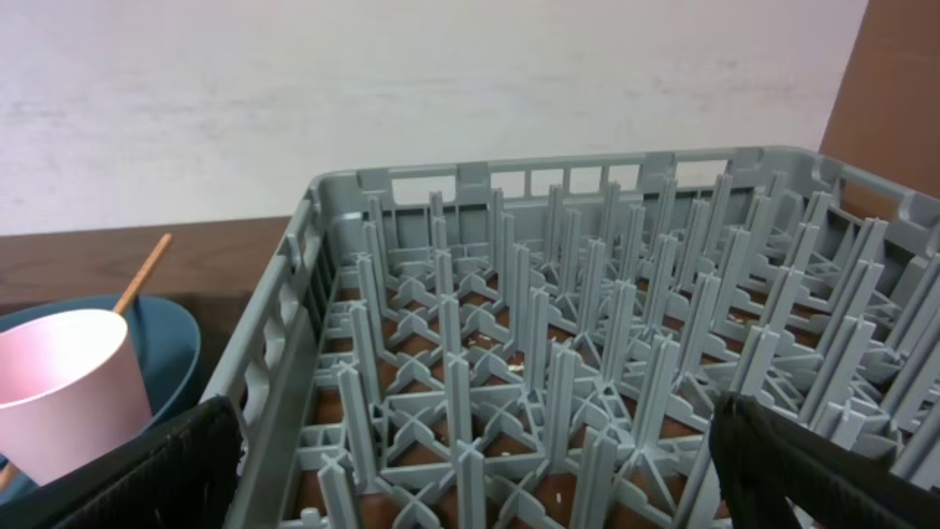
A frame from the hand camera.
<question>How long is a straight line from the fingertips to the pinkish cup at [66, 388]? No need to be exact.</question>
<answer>Close to 9 inches.</answer>
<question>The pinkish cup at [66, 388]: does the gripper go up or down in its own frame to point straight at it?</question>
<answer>Move the gripper down.</answer>
